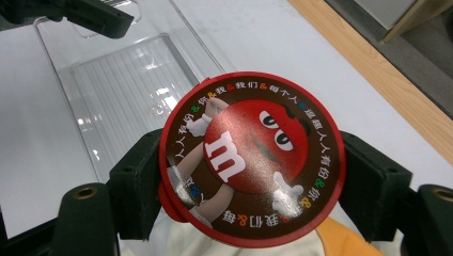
Quick one: depth of the plastic tray at column 114, row 75 in mm? A rough figure will do. Approx. 326mm.
Which would the camera see as farther away: the spot at pixel column 56, row 13 or the spot at pixel column 200, row 162? The spot at pixel column 56, row 13.
What's the depth to the spot at pixel column 303, row 221 in mm? A rough figure will do. Approx. 66mm.
